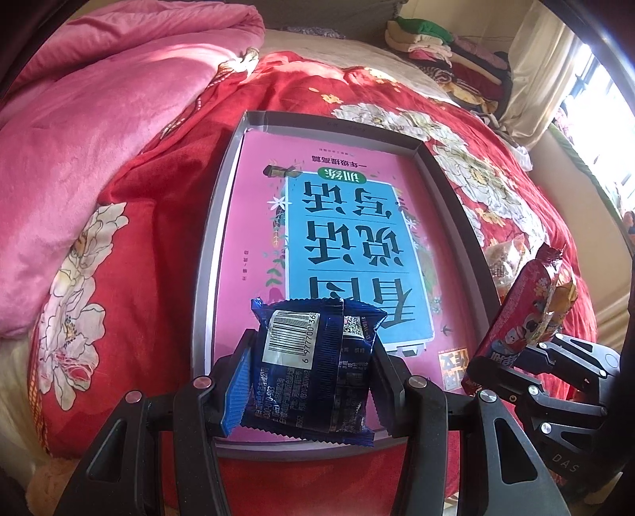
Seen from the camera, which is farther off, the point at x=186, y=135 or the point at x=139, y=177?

The point at x=186, y=135

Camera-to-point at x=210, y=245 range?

0.151 m

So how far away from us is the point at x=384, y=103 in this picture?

0.378 m

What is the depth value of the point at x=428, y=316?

0.178 m

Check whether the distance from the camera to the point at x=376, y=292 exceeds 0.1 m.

Yes

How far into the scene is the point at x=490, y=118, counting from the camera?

1.061 m

